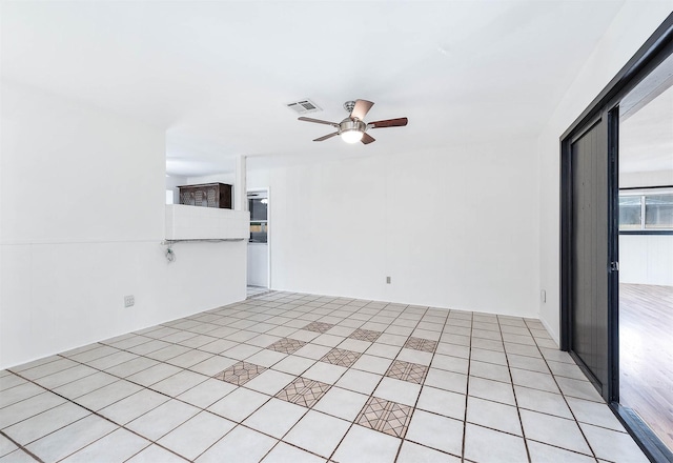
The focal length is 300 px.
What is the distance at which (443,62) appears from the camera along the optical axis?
7.23ft

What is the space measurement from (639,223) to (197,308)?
879 cm

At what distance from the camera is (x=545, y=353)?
9.06 ft

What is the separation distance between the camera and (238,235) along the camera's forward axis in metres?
4.73

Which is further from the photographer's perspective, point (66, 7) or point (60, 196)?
point (60, 196)

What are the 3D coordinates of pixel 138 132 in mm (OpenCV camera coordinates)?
(-2264, -1135, 3434)

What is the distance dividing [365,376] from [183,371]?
1445 mm

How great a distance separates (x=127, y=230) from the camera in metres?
3.35

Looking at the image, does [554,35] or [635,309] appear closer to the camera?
[554,35]

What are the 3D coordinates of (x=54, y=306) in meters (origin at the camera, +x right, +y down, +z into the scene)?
(-2.59, 0.69, 2.76)

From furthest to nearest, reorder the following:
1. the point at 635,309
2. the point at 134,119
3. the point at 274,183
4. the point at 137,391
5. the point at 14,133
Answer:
the point at 274,183 → the point at 635,309 → the point at 134,119 → the point at 14,133 → the point at 137,391

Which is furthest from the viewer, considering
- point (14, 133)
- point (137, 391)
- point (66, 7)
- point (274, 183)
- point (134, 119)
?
point (274, 183)

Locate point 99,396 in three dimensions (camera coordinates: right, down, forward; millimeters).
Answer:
(-1618, 1123, 2051)

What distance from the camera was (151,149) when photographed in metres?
3.59

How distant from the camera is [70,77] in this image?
245 centimetres

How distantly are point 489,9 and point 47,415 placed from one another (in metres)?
3.54

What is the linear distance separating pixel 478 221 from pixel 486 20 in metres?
2.97

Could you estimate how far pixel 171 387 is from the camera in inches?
84.8

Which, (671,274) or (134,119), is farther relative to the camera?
(671,274)

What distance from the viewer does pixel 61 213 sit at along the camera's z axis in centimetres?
282

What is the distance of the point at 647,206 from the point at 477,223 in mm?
5057

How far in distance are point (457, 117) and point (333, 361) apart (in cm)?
280

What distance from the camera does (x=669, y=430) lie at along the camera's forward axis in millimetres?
1667
